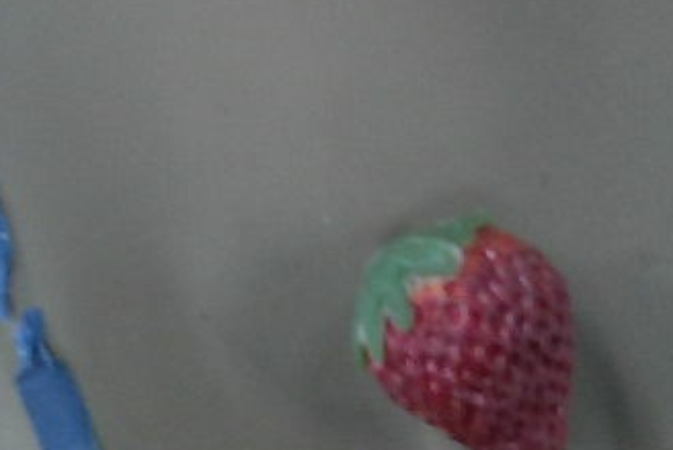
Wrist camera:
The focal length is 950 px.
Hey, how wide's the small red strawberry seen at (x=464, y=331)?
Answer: 3.5 cm
